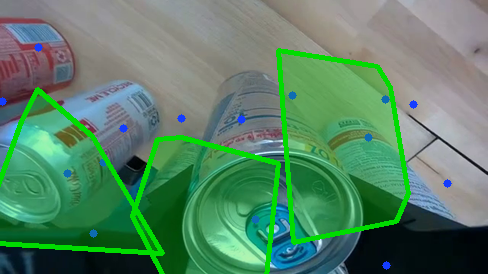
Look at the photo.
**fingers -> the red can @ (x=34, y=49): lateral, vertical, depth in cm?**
You'd move 17.1 centimeters to the left, 5.3 centimeters up and 10.6 centimeters forward.

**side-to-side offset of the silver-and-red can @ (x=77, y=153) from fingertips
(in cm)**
Estimate: 10.6 centimeters to the left.

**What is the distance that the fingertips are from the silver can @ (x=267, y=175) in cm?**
Close to 4.0 centimeters.

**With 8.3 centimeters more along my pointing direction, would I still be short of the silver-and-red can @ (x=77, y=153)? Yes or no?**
no

